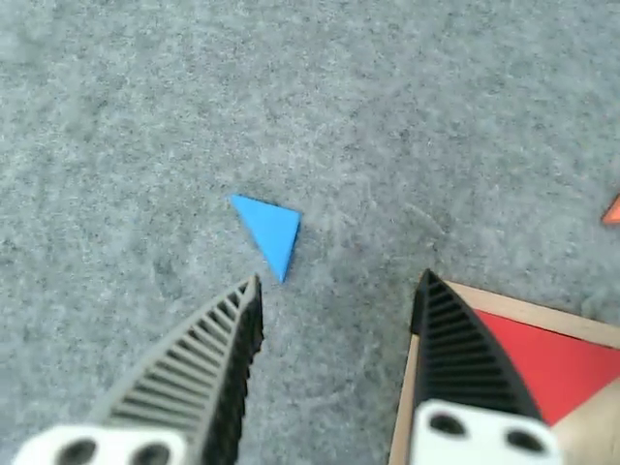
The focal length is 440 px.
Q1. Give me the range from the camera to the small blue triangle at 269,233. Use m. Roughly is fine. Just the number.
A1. 0.20

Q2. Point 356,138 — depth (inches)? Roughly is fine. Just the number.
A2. 9

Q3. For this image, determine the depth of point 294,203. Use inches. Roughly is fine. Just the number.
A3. 8

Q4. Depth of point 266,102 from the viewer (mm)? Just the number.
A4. 221

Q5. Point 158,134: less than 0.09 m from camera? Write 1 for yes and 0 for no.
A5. 0

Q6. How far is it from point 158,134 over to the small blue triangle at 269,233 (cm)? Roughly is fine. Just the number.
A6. 7

